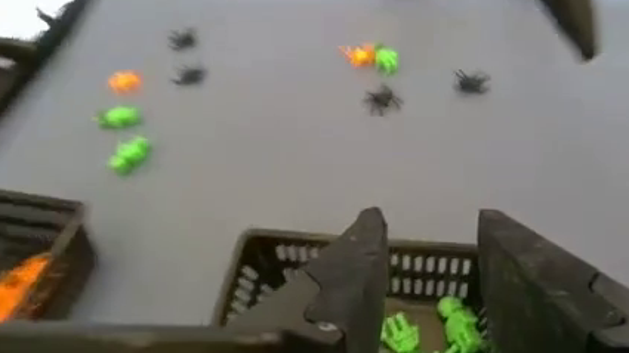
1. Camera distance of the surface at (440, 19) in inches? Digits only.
18.6
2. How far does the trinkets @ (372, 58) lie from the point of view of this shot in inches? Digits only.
17.8
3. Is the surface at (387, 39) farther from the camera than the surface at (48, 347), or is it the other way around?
surface at (387, 39)
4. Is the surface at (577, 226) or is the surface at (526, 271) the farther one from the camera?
surface at (577, 226)
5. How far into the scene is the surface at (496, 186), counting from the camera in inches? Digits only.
13.7
